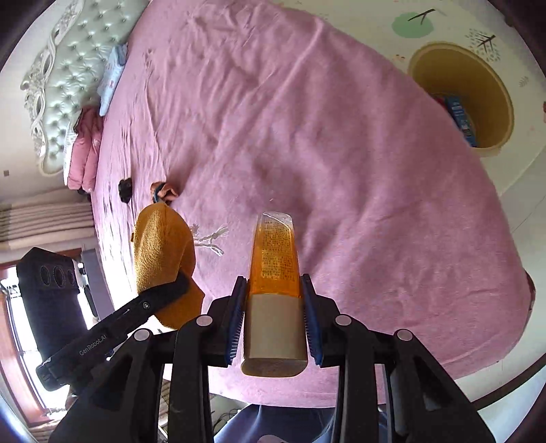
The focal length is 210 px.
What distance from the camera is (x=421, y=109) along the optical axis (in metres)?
0.127

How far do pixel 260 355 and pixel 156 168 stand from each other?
0.461m

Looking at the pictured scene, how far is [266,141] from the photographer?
0.228 meters

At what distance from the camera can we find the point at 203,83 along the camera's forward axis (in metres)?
0.289

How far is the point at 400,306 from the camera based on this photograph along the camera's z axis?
0.500 ft

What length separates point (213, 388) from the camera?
1.367ft

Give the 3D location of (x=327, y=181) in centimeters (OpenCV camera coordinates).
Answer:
(5.4, -4.6, 19.4)

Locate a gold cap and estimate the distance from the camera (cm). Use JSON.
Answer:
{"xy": [274, 333], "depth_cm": 8.5}

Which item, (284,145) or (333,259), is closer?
(333,259)

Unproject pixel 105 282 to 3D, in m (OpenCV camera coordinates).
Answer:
(-1.757, 0.564, 1.655)

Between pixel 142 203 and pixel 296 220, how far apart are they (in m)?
0.479

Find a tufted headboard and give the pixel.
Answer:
(65,78)

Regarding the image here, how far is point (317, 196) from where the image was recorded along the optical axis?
7.97 inches

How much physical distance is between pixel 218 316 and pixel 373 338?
0.217ft

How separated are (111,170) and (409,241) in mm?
1113

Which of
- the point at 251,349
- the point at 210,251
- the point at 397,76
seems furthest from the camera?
the point at 210,251

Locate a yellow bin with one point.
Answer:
[463, 97]

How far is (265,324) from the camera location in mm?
88

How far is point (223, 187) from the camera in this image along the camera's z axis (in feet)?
0.906

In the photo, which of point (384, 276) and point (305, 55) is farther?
point (305, 55)
